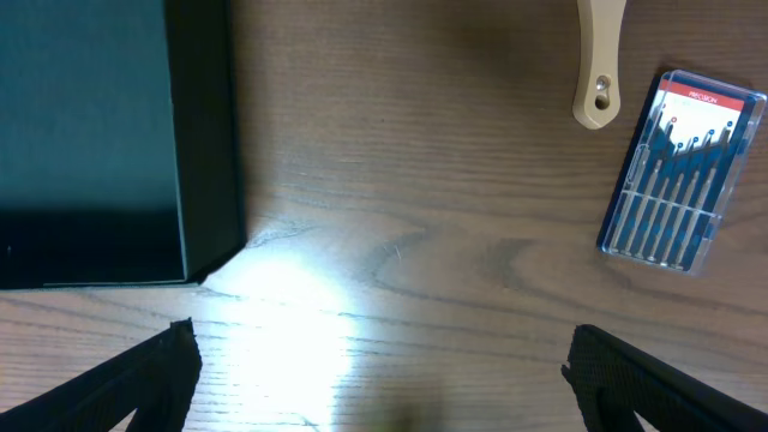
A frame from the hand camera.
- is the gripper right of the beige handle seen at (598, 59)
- No.
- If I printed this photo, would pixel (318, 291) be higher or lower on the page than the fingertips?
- Higher.
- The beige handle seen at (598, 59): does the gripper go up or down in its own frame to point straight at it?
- Up.
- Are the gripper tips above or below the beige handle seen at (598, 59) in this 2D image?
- Below.
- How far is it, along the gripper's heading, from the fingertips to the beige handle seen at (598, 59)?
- Around 19.9 cm.
